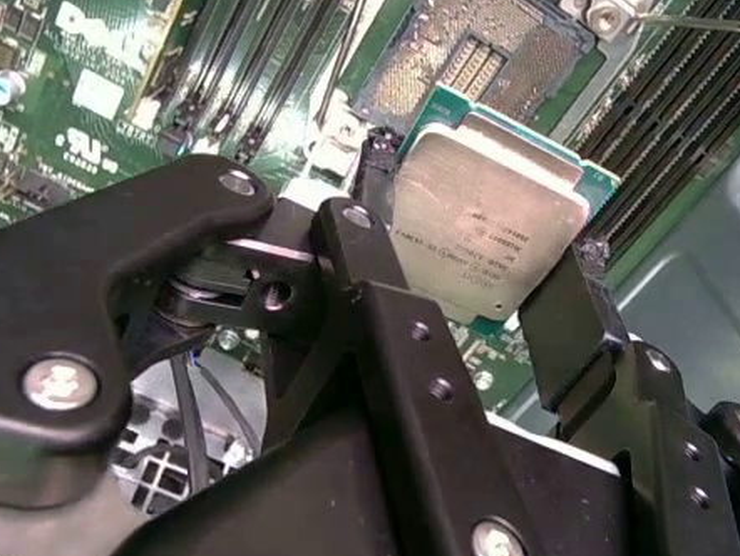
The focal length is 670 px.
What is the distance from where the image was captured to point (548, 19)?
7.35 inches

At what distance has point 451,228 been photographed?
0.480 ft

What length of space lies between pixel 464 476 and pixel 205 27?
0.545 feet

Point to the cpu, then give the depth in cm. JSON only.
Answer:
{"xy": [488, 231], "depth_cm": 14.6}

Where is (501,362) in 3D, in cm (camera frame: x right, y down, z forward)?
(5.2, 3.3, 26.0)

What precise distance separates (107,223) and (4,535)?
1.57 inches

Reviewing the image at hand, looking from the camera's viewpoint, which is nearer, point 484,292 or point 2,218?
point 484,292

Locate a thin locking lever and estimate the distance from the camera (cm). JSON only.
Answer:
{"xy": [737, 24], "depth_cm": 14.1}

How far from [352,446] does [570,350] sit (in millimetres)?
73

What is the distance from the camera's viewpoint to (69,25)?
0.660ft

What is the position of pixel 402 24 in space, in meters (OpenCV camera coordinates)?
(0.010, -0.074, 0.191)

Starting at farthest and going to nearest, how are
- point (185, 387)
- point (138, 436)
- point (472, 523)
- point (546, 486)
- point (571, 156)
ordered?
1. point (138, 436)
2. point (185, 387)
3. point (571, 156)
4. point (546, 486)
5. point (472, 523)

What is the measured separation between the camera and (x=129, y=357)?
3.89 inches

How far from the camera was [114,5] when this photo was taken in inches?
7.76

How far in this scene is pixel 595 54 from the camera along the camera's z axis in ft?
0.63

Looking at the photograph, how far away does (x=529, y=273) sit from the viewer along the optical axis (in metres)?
0.15

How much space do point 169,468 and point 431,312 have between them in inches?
8.89

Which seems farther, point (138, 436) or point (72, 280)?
point (138, 436)

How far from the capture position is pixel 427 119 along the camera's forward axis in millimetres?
140
